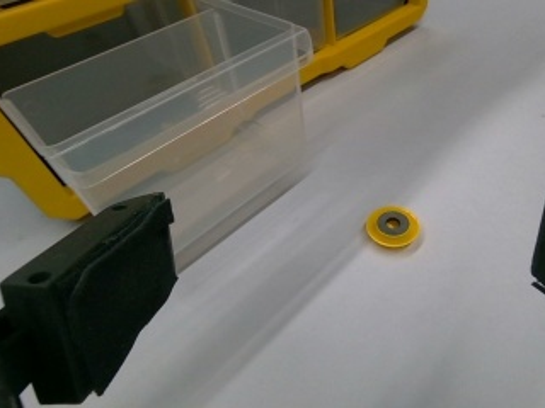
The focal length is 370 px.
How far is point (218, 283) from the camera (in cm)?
19.7
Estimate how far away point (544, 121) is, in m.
0.274
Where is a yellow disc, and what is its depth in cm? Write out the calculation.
Position in the image: (394, 225)
Opposite edges: (367, 226), (419, 226)
Span in pixels = 419 - 367 = 52 px
Real span ~ 2.9 cm
Depth = focal length * real span / span in pixels = 370 * 2.9 / 52 = 20.6 cm
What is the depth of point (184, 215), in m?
0.177
